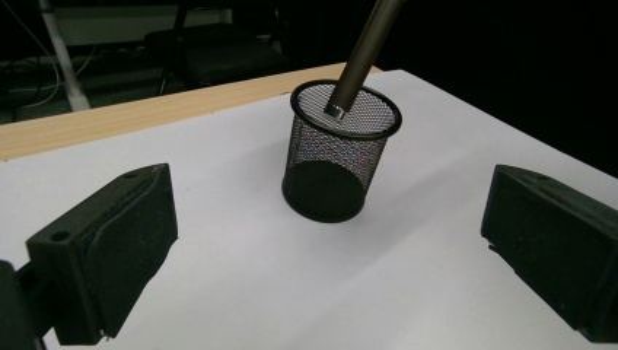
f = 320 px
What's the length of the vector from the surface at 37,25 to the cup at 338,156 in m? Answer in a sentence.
I'd say 1.841 m.

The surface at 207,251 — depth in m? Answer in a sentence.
The camera is 0.246 m from the surface at 207,251.

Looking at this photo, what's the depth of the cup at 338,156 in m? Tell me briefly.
About 0.238 m from the camera.

